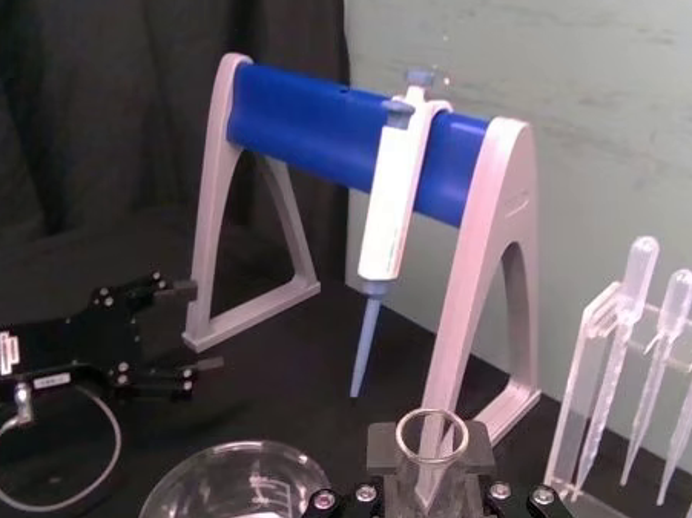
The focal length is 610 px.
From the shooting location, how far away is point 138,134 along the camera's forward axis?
86.2 centimetres

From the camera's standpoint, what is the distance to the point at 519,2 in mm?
746

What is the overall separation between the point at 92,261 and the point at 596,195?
643mm

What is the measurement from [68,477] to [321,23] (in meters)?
0.719

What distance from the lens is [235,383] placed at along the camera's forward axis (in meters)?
0.576

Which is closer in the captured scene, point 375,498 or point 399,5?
point 375,498

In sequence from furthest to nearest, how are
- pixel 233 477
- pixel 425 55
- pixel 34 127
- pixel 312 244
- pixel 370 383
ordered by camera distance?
pixel 312 244 > pixel 425 55 > pixel 34 127 > pixel 370 383 > pixel 233 477

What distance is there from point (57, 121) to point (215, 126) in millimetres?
360

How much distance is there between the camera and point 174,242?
0.815m

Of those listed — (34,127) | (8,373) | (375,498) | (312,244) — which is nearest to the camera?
(375,498)

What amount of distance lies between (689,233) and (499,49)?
0.336 m

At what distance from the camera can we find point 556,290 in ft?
2.832

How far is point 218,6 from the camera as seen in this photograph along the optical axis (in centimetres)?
84.6

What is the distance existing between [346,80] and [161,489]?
0.806 m

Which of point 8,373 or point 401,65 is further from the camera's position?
point 401,65

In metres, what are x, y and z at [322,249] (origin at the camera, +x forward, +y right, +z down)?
(1.144, -0.042, -0.019)

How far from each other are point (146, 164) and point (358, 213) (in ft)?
1.282

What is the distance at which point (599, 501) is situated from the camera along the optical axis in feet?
1.431

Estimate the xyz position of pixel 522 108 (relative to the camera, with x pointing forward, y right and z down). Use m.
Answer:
(0.794, 0.236, -0.203)

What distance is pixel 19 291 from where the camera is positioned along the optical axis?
0.712 m

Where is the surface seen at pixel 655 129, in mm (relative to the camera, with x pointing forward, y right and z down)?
(676, 359, -150)

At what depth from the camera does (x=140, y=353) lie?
0.437 m

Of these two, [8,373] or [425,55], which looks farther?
[425,55]
